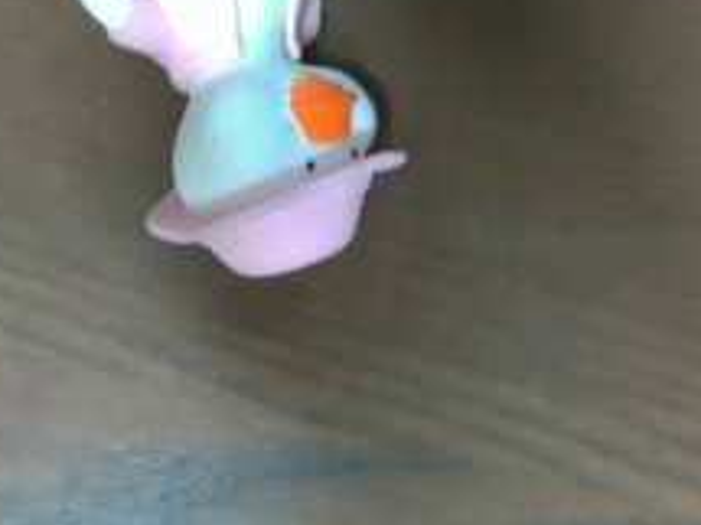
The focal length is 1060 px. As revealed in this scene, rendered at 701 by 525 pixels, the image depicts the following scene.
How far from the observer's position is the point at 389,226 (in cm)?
30.0

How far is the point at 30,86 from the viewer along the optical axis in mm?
298

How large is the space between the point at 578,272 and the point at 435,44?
0.257ft

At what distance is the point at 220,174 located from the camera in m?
0.250

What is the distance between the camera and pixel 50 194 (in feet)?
0.966

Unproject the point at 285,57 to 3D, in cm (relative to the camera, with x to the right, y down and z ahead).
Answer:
(-1.6, -5.2, 26.6)

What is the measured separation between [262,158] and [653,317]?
126 mm

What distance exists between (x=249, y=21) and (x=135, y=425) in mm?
111

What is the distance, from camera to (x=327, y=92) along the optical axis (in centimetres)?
25.6

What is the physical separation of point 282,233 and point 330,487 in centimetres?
7.6

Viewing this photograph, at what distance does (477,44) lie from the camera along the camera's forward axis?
309 millimetres

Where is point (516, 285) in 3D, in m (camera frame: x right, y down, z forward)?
(0.047, 0.006, 0.301)

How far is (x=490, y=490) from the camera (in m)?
0.293

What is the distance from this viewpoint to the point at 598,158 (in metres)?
0.307

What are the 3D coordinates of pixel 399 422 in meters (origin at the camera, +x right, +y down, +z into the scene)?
(0.013, 0.043, 0.293)

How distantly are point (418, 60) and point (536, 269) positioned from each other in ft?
0.228

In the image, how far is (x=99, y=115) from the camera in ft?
0.979

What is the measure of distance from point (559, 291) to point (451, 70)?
0.071 m
